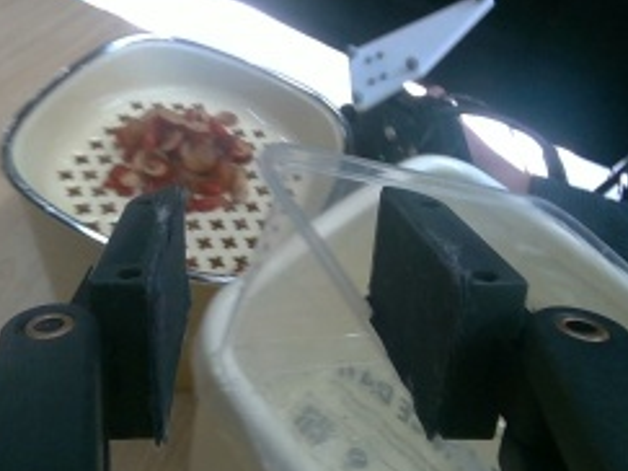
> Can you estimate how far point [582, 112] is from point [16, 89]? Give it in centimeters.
It's about 112.1 centimeters.
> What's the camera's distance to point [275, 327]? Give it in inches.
I'd estimate 8.9 inches.
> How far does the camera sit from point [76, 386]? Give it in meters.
That's 0.058 meters.
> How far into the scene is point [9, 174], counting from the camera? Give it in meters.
Its depth is about 0.211 meters.
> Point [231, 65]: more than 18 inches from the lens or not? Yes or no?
no
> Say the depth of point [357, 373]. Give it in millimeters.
Depth: 329 millimeters.
